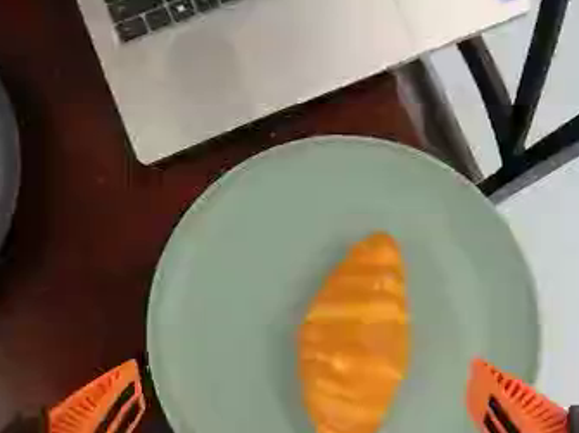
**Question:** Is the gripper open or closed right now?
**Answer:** The gripper is open, with its two orange fingers spread wide apart.

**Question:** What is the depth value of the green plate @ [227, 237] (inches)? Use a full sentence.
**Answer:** From the lens, the green plate @ [227, 237] is about 11.1 in away.

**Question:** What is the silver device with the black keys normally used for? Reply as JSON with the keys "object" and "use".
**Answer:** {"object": "laptop", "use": "computing tasks such as typing, browsing and working with files"}

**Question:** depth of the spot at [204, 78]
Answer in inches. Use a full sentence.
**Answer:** The distance from the camera to the spot at [204, 78] comes out to 12.3 in.

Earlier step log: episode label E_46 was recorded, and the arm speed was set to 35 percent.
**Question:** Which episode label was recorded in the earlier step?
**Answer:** The episode label recorded earlier was E_46.

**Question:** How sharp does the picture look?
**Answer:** Somewhat blurry and soft, low resolution.

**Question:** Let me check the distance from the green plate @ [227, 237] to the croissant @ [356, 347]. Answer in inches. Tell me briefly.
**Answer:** Straight-line distance, the green plate @ [227, 237] to the croissant @ [356, 347]: 4.5 in.

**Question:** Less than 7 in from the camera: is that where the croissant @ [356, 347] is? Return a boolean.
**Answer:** False

